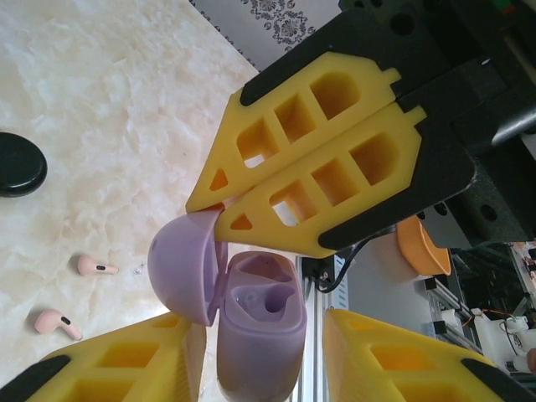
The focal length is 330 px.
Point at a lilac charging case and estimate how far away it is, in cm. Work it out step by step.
Position in the image: (255, 291)
Edge pixels: (182, 217), (295, 383)
Span in pixels = √((295 - 182)² + (383 - 217)²) = 201 px
Actual span ≈ 5.0 cm
Distance from the camera = focal length · actual span / span in pixels = 330 · 5.0 / 201 = 8.2 cm
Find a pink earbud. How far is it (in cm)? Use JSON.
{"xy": [51, 318], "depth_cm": 22.5}
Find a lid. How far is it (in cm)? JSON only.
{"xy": [187, 264], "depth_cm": 7.1}
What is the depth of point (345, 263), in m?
0.533
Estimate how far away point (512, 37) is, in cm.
7.7
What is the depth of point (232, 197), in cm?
9.1
